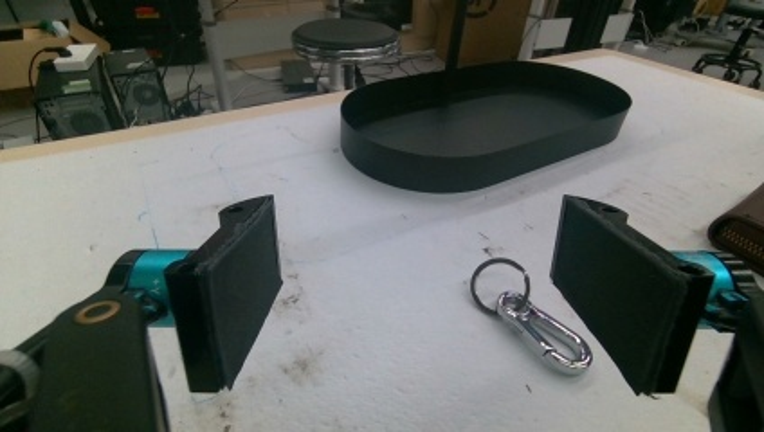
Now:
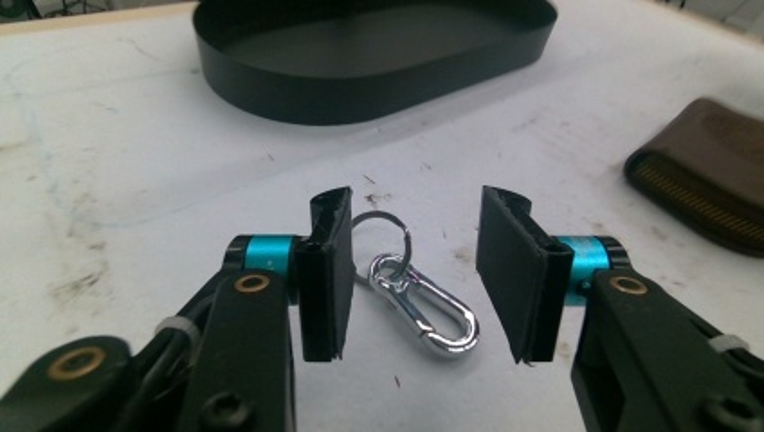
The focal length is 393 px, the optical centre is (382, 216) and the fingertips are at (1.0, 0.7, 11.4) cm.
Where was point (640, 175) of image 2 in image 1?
[725, 238]
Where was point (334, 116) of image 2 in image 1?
[448, 185]
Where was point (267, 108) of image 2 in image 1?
[396, 179]
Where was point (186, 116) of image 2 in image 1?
[335, 184]
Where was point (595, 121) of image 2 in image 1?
[676, 191]
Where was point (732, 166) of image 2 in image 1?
out of view
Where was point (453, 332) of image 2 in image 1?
[569, 355]
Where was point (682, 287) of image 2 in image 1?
out of view
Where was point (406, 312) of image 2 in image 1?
[531, 335]
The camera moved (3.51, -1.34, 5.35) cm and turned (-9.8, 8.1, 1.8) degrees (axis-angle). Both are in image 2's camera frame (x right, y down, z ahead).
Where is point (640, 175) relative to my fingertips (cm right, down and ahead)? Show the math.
Same point in image 1: (725, 238)
Lens distortion: small
With the camera's turn undone = (725, 238) rotated by (9.8, -8.1, -1.8) degrees = (639, 163)
Disparity in y = 163 - 175 = -12 px
Pixels from centre = 163 - 216 = -53 px
Depth = (focal length * move down - pixels from centre * move ahead) / disparity = (393 * (-1.34) - (-53) * 5.35) / (-12) = (-526.62 - (-283.55)) / (-12) = -243.07 / (-12) = 20.3 cm
Right of the camera = (x - centre x) * depth / focal length = (640 - 382) * 20.3 / 393 = 13.3 cm
Down from the camera = (y - centre y) * depth / focal length = (175 - 216) * 20.3 / 393 = -2.1 cm
Offset = (right, down, depth) - fingertips = (13.3, -2.1, 20.3) - (1.0, 0.7, 11.4) = (12.3, -2.8, 8.9) cm
Between the fingers? no
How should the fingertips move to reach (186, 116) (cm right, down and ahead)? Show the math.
Same point in image 1: (335, 184)
Lens distortion: small
With the camera's turn undone = (335, 184) rotated by (9.8, -8.1, -1.8) degrees = (273, 115)
Disparity in x = 273 - 186 = 87 px
Pixels from centre = 273 - 382 = -109 px
Depth = (focal length * move right - pixels from centre * move ahead) / disparity = (393 * 3.51 - (-109) * 5.35) / 87 = (1379.43 - (-583.15)) / 87 = 1962.58 / 87 = 22.6 cm
Right of the camera = (x - centre x) * depth / focal length = (186 - 382) * 22.6 / 393 = -11.3 cm
Down from the camera = (y - centre y) * depth / focal length = (116 - 216) * 22.6 / 393 = -5.8 cm
Offset = (right, down, depth) - fingertips = (-11.3, -5.8, 22.6) - (1.0, 0.7, 11.4) = (-12.3, -6.5, 11.2) cm
Between the fingers? no
